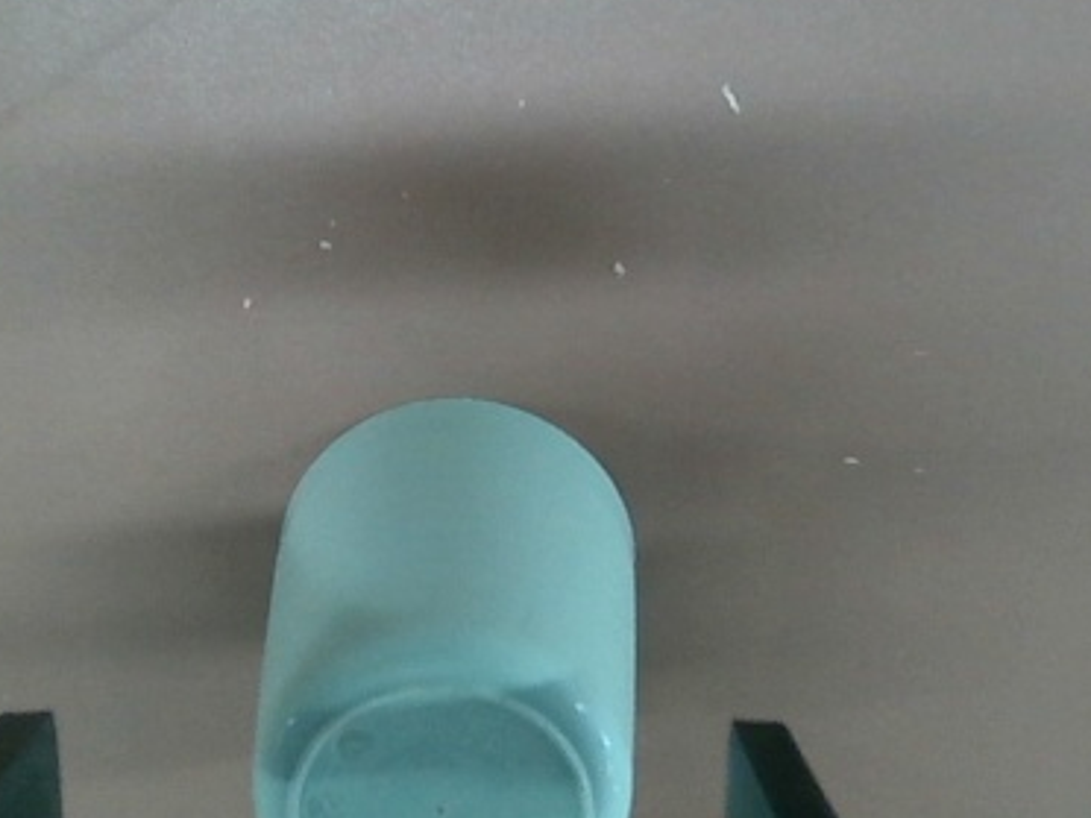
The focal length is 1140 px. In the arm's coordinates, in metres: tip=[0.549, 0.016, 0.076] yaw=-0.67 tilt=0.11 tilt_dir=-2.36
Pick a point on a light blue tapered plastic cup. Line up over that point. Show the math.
Light blue tapered plastic cup: pixel (450, 655)
Spot straight below the gripper: (404, 748)
Gap right in the picture ≈ 0.007 m
Gap up in the picture ≈ 0.014 m
Picture right, in the arm's axes = (cos(yaw), sin(yaw)) = (cos(-0.67), sin(-0.67)) = (0.784, -0.621)
Picture up, in the arm's axes = (-sin(yaw), cos(yaw)) = (0.621, 0.784)
Move = gap right × picture right + gap up × picture up = 0.007 × (0.784, -0.621) + 0.014 × (0.621, 0.784) = (0.014, 0.007) m
Target = tip + move = (0.549, 0.016) + (0.014, 0.007) = (0.563, 0.023) m
Distance to move = √(0.014² + 0.007²) = 0.016 m
Lined up already (within 0.02 m)? 0.016 < 0.02, so yes
